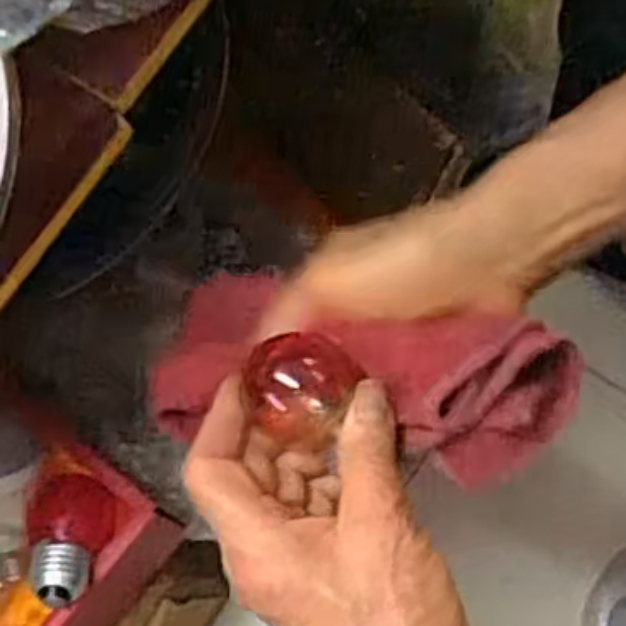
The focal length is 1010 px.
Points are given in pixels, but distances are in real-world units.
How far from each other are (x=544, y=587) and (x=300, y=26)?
1.707ft

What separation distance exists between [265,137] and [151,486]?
0.37 m

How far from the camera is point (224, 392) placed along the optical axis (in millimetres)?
369

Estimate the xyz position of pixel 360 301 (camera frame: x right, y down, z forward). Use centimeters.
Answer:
(1.8, -0.4, 38.1)

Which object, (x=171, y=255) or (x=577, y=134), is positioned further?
(x=171, y=255)

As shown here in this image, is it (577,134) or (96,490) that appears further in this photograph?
(96,490)

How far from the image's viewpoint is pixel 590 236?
38.4 cm

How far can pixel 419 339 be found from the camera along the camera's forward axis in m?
0.37

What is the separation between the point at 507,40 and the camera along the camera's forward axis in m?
0.78

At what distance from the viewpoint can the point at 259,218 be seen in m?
0.83

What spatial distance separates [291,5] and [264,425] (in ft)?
1.44

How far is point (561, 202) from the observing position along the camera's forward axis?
0.38 meters

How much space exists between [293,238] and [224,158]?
0.09 meters

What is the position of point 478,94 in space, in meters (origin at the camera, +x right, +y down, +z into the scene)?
(0.132, -0.174, 0.808)

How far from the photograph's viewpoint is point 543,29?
77.8 cm

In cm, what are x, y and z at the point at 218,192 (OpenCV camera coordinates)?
(-7.5, -9.6, 81.5)

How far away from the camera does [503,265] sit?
0.38 metres

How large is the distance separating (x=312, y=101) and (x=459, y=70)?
0.387 ft

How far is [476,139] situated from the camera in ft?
2.74

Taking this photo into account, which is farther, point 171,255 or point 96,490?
point 171,255

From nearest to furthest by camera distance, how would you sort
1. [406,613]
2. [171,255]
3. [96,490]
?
[406,613] → [96,490] → [171,255]

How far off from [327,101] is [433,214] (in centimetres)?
43.9

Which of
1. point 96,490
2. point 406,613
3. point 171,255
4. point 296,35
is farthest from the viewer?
point 171,255
